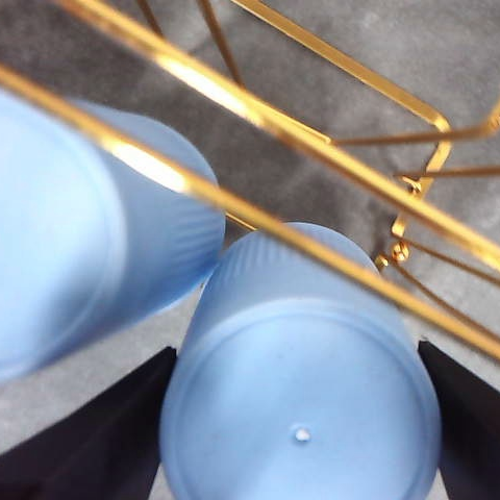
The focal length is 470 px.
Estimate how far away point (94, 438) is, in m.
0.08
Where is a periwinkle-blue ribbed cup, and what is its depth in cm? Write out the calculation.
Location: (300, 396)
Edges: (177, 366), (422, 366)
Span in pixels = 422 − 177 = 245 px
True span ≈ 4.8 cm
Distance = focal length × true span ÷ span in pixels = 470 × 4.8 ÷ 245 = 9.2 cm
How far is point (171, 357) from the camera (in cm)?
11.4
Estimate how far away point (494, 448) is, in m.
0.08
